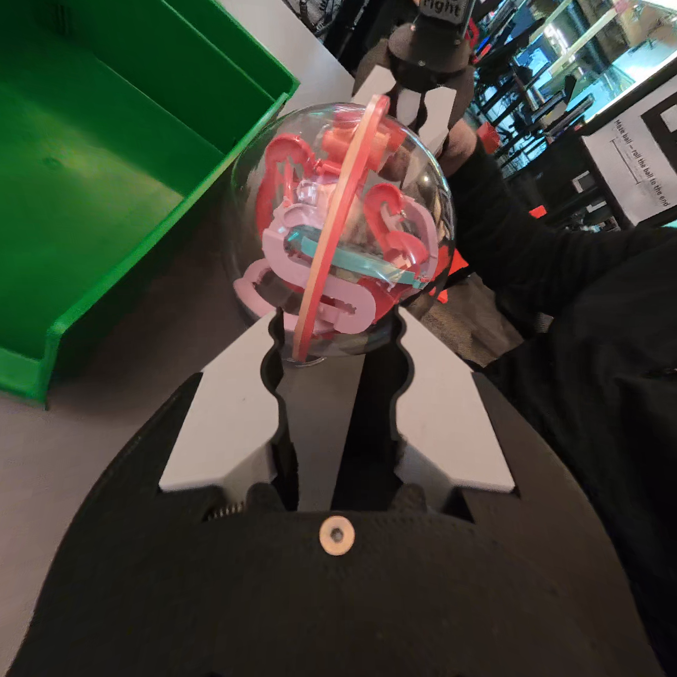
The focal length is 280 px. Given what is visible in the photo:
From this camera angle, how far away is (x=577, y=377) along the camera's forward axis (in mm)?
310

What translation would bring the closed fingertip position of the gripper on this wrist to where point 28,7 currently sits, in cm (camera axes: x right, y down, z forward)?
(-24.2, -24.4, 7.1)

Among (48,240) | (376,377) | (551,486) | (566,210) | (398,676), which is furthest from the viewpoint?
(566,210)

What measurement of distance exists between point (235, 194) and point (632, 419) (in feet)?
1.221

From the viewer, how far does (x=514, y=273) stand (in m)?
0.434

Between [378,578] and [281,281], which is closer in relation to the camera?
[378,578]

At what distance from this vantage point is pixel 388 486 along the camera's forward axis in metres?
0.304

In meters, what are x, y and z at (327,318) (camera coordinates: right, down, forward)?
(-0.005, -0.010, 0.137)

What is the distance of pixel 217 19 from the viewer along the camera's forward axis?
0.222 meters

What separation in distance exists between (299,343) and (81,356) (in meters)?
0.128

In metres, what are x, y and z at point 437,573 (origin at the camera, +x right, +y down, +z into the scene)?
(0.016, 0.037, 0.045)

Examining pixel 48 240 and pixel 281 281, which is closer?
pixel 281 281

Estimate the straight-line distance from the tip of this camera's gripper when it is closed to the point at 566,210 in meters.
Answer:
0.741

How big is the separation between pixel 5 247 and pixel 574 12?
705.1cm

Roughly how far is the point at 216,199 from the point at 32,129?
0.129 m

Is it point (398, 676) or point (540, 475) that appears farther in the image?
point (540, 475)

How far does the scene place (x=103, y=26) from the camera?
23.7 centimetres

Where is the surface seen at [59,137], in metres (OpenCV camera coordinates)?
(-0.209, -0.150, 0.213)

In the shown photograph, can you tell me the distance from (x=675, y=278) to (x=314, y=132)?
40.0 centimetres

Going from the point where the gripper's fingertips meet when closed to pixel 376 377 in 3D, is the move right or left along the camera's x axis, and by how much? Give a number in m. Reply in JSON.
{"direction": "right", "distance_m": 0.045}

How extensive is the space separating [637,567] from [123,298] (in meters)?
0.408

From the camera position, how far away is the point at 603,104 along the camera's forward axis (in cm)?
394.4

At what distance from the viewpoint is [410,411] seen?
7.7 centimetres

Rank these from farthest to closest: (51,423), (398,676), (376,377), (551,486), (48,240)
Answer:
(376,377) → (48,240) → (51,423) → (551,486) → (398,676)

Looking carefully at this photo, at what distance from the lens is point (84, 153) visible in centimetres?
21.9

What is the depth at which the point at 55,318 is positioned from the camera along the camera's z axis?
17.3 centimetres

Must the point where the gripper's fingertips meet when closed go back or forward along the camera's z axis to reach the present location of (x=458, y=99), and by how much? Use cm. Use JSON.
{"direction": "forward", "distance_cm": 8.7}
